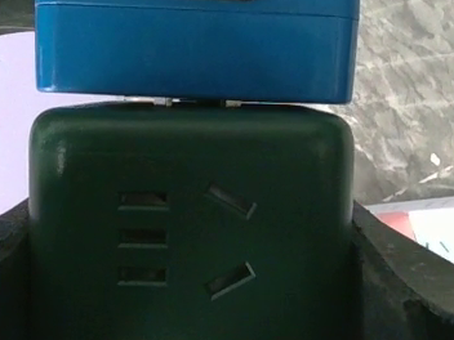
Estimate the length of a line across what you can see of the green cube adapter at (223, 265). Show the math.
Physical size ≈ 5.6 cm
Endpoints: (34, 265), (352, 265)
Apparent size = 352 - 34 = 318 px
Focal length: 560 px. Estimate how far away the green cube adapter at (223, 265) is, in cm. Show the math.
Distance = focal length * physical size / apparent size = 560 * 5.6 / 318 = 9.9 cm
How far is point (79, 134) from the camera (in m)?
0.093
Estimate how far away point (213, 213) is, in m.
0.093
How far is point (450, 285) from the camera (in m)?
0.079
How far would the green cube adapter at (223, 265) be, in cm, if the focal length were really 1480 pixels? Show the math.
Distance = focal length * physical size / apparent size = 1480 * 5.6 / 318 = 26.1 cm
